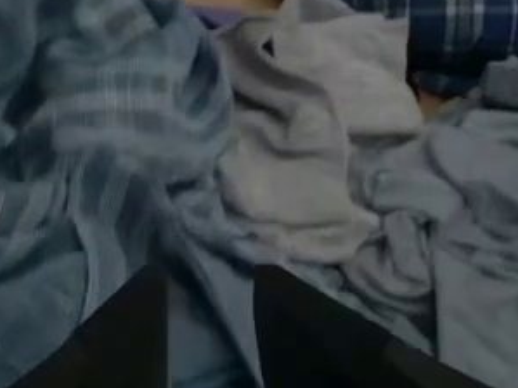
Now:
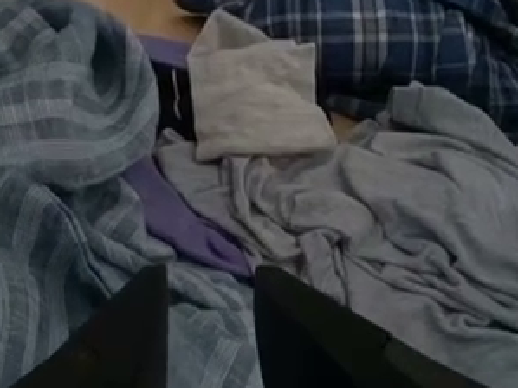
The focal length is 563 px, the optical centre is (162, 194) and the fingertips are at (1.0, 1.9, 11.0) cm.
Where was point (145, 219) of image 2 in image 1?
[223, 199]
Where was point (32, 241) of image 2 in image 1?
[117, 210]
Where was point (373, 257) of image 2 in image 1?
[463, 241]
